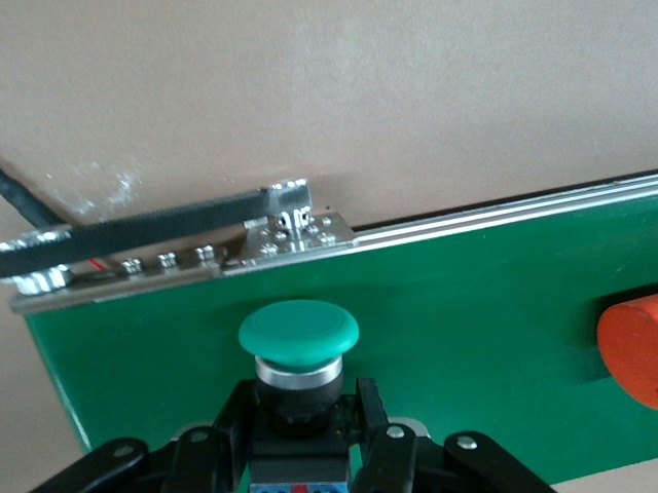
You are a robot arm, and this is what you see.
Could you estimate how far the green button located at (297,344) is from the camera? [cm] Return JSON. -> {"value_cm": 12.1}
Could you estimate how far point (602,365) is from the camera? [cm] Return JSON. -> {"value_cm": 19.0}
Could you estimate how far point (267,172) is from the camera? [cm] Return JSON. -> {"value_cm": 21.4}
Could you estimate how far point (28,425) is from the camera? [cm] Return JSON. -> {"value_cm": 23.5}
